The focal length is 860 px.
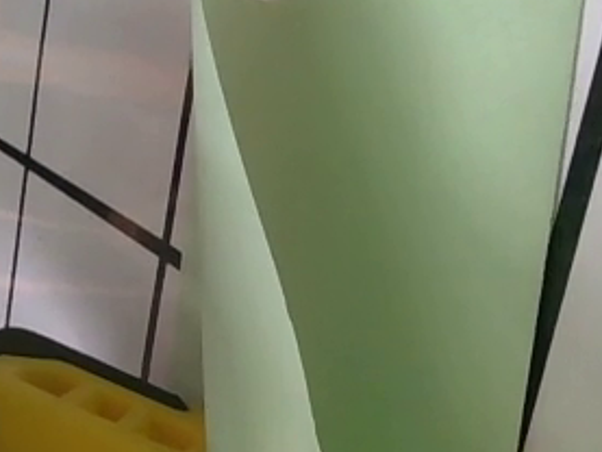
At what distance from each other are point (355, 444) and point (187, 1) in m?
0.104

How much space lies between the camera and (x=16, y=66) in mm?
279

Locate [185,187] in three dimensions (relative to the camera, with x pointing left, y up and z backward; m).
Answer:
(0.024, 0.008, -0.178)

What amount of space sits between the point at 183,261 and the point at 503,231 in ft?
0.281

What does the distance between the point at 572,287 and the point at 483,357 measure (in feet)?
0.053

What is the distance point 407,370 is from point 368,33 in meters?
0.051

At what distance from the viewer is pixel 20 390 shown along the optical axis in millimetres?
141

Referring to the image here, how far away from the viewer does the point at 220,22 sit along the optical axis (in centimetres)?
15.3

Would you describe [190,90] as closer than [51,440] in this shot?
No

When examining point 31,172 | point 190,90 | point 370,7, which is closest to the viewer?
point 370,7

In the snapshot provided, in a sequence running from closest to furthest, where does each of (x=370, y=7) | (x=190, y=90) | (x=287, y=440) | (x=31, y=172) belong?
1. (x=287, y=440)
2. (x=370, y=7)
3. (x=190, y=90)
4. (x=31, y=172)

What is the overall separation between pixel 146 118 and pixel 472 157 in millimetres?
102

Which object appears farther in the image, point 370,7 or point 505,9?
point 370,7

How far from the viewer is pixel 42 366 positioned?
0.499 feet

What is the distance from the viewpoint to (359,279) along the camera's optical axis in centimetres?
12.5

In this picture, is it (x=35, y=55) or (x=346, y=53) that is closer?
(x=346, y=53)

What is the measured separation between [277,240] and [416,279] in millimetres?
25

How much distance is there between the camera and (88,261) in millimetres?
220

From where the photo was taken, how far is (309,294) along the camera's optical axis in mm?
129

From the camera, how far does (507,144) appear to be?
0.108 meters

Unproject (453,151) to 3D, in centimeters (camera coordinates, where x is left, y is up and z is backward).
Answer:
(-2.0, 1.0, -11.5)

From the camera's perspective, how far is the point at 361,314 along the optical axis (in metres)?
0.124

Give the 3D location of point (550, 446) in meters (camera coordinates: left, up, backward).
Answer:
(-0.029, -0.026, -0.099)
